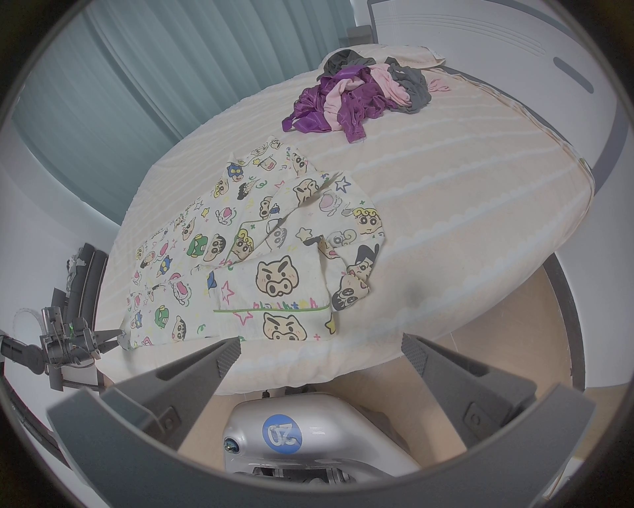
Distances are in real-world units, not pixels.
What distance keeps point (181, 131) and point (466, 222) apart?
6.282 feet

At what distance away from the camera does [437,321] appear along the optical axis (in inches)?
6.11

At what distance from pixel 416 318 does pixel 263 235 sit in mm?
233

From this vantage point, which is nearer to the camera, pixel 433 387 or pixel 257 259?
pixel 433 387

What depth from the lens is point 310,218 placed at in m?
0.25

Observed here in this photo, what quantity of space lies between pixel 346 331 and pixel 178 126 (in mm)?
1876

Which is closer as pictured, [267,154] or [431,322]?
[431,322]

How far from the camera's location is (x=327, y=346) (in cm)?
17.3

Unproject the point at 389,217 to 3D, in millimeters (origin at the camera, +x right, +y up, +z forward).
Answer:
(96, 48, 212)

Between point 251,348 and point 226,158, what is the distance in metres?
0.50

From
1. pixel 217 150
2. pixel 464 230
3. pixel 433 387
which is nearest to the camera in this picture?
pixel 433 387

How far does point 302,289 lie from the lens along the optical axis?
0.541 ft

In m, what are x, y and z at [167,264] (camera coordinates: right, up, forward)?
(-0.326, -0.023, 0.302)

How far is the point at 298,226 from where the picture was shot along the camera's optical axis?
0.24 m

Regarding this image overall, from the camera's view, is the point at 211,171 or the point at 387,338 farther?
the point at 211,171

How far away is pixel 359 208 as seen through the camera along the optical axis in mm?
220

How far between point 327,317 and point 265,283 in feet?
0.24

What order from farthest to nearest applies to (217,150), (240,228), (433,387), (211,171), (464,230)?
1. (217,150)
2. (211,171)
3. (240,228)
4. (464,230)
5. (433,387)

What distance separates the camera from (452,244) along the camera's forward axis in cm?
17.4

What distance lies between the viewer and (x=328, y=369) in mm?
176

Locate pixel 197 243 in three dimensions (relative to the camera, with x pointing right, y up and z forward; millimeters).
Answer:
(-232, 21, 292)

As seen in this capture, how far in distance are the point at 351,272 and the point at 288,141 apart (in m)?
0.36

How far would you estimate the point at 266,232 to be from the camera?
0.835 feet
